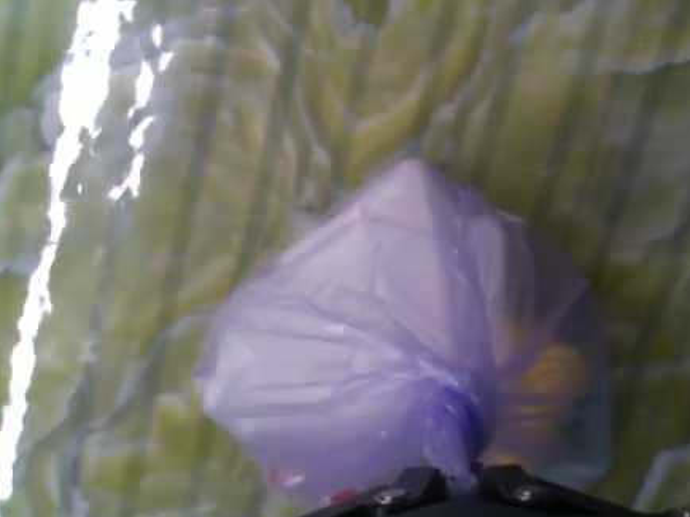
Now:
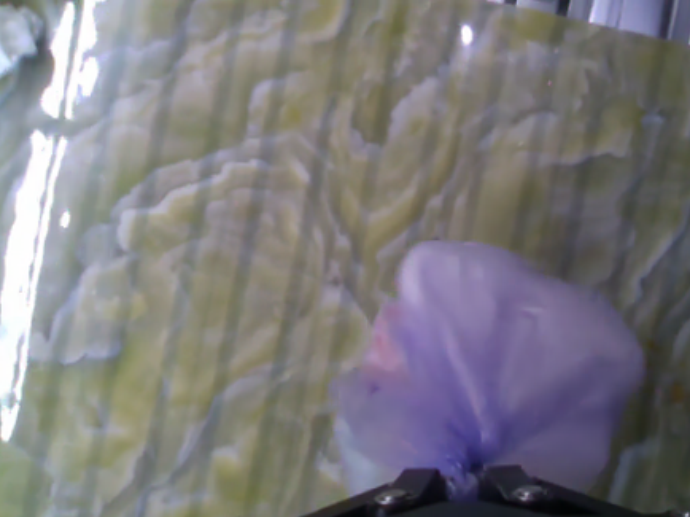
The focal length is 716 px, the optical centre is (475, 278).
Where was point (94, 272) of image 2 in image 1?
[15, 169]
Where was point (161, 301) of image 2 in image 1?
[95, 212]
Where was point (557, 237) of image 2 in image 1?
[606, 174]
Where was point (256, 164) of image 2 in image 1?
[213, 42]
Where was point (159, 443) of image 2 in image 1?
[96, 381]
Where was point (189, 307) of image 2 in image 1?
[129, 223]
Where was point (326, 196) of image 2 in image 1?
[302, 92]
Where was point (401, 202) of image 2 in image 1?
[401, 109]
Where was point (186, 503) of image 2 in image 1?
[127, 451]
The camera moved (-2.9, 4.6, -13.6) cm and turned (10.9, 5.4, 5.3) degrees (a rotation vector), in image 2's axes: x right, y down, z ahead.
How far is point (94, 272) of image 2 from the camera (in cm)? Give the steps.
Match in image 1: (15, 169)
Lens distortion: small
With the camera's turn undone = (15, 169) rotated by (-10.9, -5.4, -5.3) degrees = (-86, 352)
Disparity in x = -86 − 94 = -180 px
Pixels from centre = -86 − 475 = -561 px
Depth = (focal length × move right − pixels from centre × move ahead) ÷ disparity = (716 × (-2.9) − (-561) × (-13.6)) ÷ (-180) = (-2076.4 − 7629.6) ÷ (-180) = -9706 ÷ (-180) = 53.9 cm
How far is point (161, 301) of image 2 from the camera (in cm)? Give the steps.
Match in image 1: (95, 212)
Lens distortion: small
With the camera's turn undone = (95, 212) rotated by (-10.9, -5.4, -5.3) degrees = (3, 390)
Disparity in x = 3 − 161 = -158 px
Pixels from centre = 3 − 475 = -472 px
Depth = (focal length × move right − pixels from centre × move ahead) ÷ disparity = (716 × (-2.9) − (-472) × (-13.6)) ÷ (-158) = (-2076.4 − 6419.2) ÷ (-158) = -8495.6 ÷ (-158) = 53.8 cm
